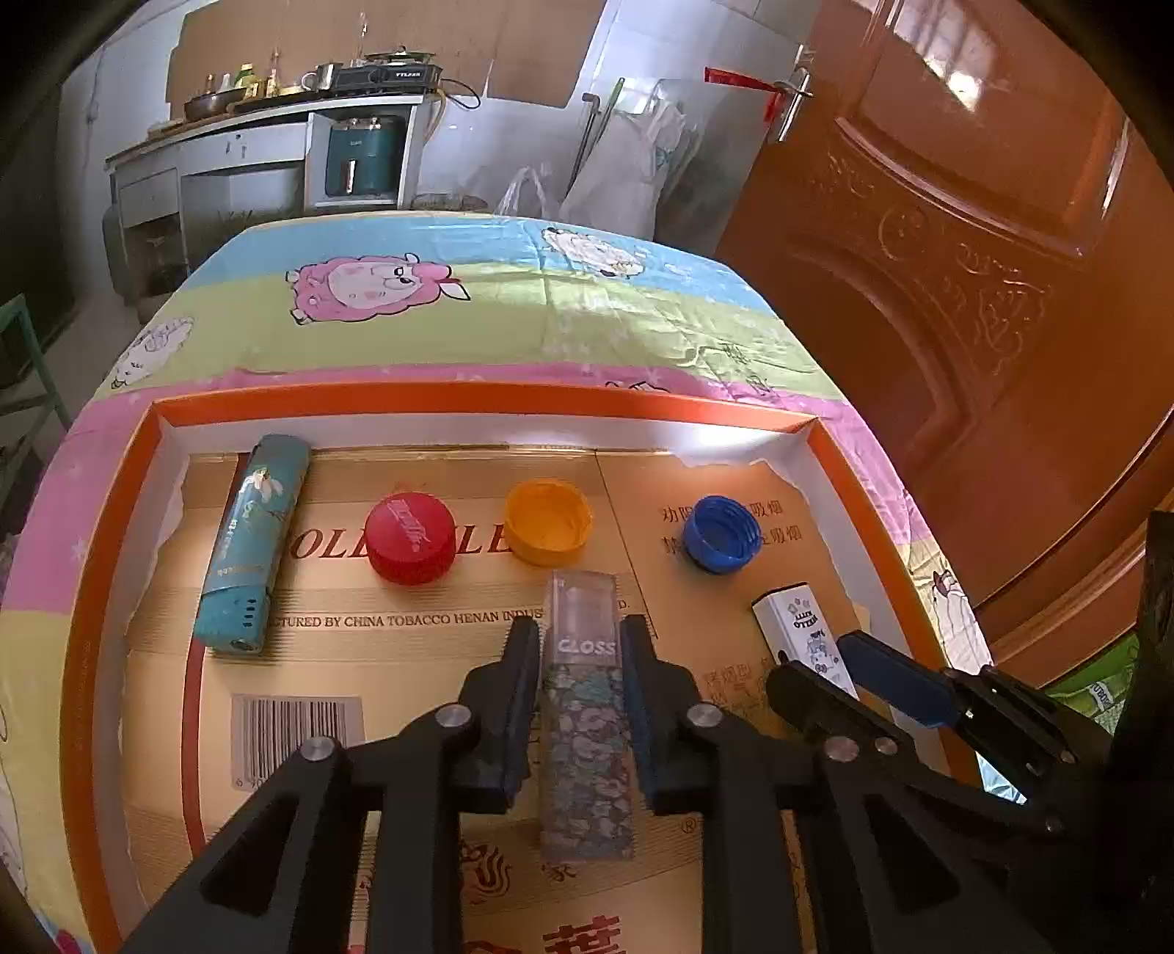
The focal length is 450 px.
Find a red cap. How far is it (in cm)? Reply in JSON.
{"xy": [409, 531], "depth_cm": 13.1}
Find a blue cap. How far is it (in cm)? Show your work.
Pixel: (723, 534)
Endpoints: (694, 508), (748, 561)
Size in the image = sqrt((748 - 694)^2 + (561 - 508)^2) = 76 px
Actual size ≈ 2.9 cm
Depth = focal length * actual size / size in the image = 450 * 2.9 / 76 = 17.2 cm
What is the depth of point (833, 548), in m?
0.187
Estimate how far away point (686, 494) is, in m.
0.188
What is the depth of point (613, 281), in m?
0.318
